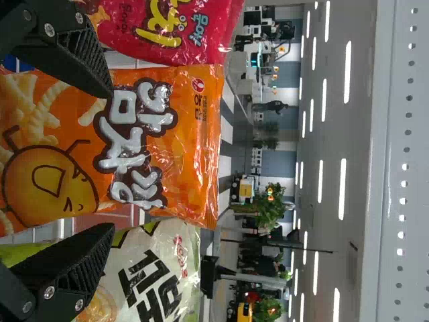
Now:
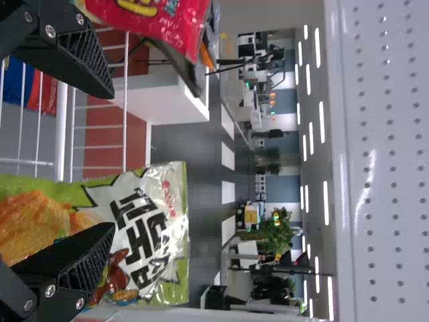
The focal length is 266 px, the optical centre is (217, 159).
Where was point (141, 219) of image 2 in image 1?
[152, 289]
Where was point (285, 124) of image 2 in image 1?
[286, 98]
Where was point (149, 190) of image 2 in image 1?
[160, 250]
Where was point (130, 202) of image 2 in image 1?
[140, 271]
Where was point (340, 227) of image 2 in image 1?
[365, 310]
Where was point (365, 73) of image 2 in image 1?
[412, 142]
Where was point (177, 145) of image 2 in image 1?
hidden
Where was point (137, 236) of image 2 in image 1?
[148, 309]
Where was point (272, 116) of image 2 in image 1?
[274, 90]
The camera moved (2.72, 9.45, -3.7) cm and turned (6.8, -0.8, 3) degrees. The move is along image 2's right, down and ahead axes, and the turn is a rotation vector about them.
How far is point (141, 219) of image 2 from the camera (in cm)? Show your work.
Same point in image 1: (152, 289)
Lens distortion: small
Without the rotation = (152, 289) rotated by (-6.8, 0.8, -3) degrees = (160, 334)
Shift in y = 334 − 219 = 115 px
Pixels from centre = 334 − 159 = 175 px
Depth = (focal length × move down − pixels from centre × move ahead) / shift = (266 × 9.45 − 175 × (-3.7)) / 115 = (2513.7 − (-647.5)) / 115 = 3161.2 / 115 = 27.5 cm
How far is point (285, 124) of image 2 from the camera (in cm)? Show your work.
Same point in image 1: (286, 98)
Lens distortion: small
Without the rotation = (286, 98) rotated by (-6.8, 0.8, -3) degrees = (286, 127)
Shift in y = 127 − 124 = 3 px, too small to triangulate
Depth ≈ 800.0 cm
